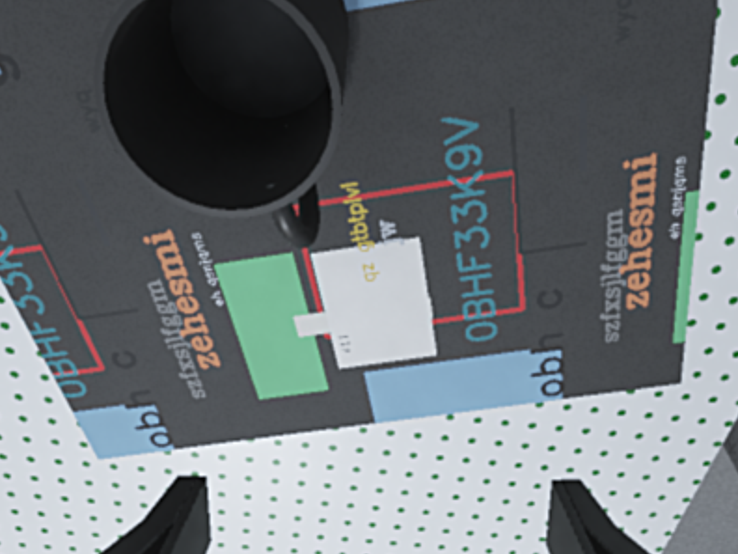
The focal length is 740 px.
Input: In this wrist-cam shot, is pixel (509, 32) on the left or the right side of the fingers? Use a full sentence.
Output: The lateral correction needed for pixel (509, 32) is to the right.
Input: Pixel (364, 114): how do the jaws need to move on all three axes to get there, in millimetres? Use a full sentence.
Output: The end effector reaches pixel (364, 114) with its fingertips after moving 9 millimeters left, 72 millimeters up and 252 millimeters forward.
Input: wrist cam: pixel (509, 32) above or below the jaws' center line, how far
Give it in millimetres. Use a full sentence.
Output: Measured in the wrist cam image, pixel (509, 32)'s vertical distance from the end effector's aim line is 108 millimeters up.
Input: how far ahead along the gripper direction is pixel (509, 32)
Give it in millimetres. Use a full sentence.
Output: Ignoring sideways offset, pixel (509, 32) is ahead of the fingertips along the approach axis by 242 millimeters.
